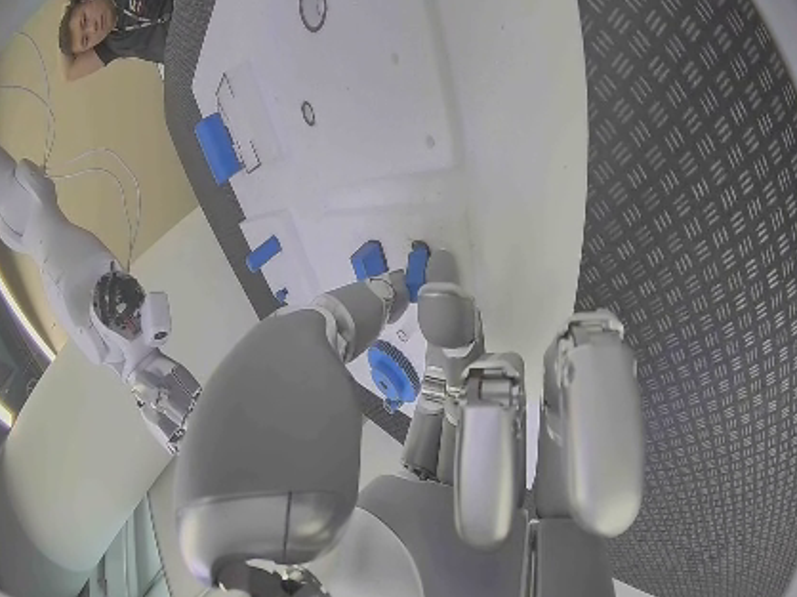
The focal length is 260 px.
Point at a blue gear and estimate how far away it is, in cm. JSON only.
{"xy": [388, 370], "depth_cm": 23.3}
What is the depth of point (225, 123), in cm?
19.6
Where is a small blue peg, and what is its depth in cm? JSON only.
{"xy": [370, 262], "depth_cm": 14.7}
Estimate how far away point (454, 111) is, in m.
0.082
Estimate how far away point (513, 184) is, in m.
0.087
